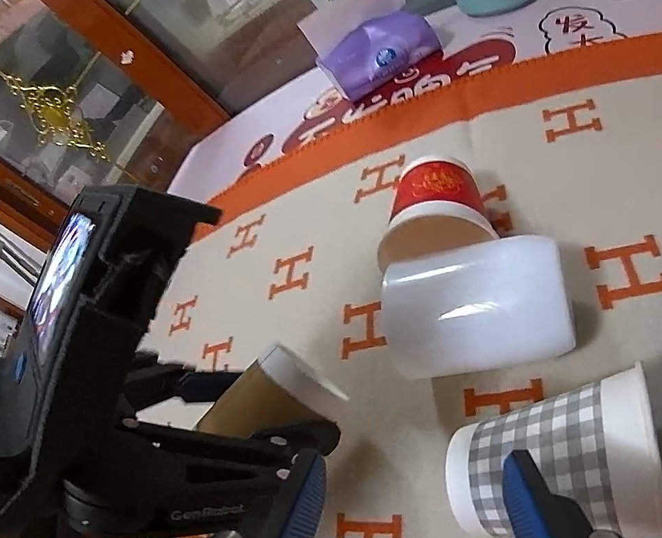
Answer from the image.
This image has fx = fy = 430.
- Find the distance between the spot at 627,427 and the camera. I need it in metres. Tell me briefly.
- Roughly 0.102 meters.
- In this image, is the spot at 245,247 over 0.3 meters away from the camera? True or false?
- True
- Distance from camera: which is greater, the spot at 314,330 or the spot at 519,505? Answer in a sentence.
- The spot at 314,330 is more distant.
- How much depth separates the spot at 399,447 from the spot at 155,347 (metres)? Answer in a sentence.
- The spot at 155,347 is 0.255 meters farther back.
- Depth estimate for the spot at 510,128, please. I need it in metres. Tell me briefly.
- 0.311 meters from the camera.
